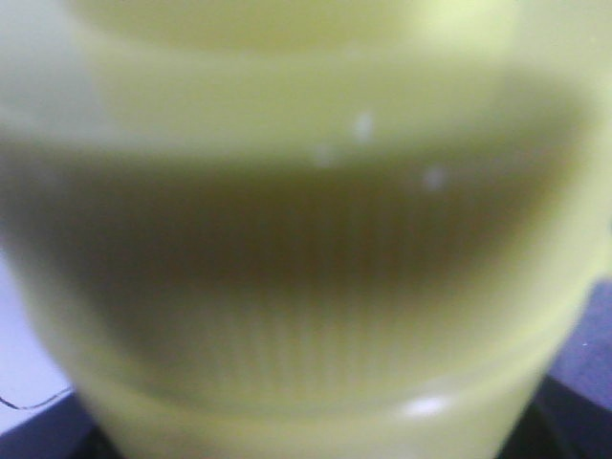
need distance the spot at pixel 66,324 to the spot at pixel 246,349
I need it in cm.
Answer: approximately 4.0 cm
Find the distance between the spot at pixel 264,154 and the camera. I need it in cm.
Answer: approximately 16.7 cm
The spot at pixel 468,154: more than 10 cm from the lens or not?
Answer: yes
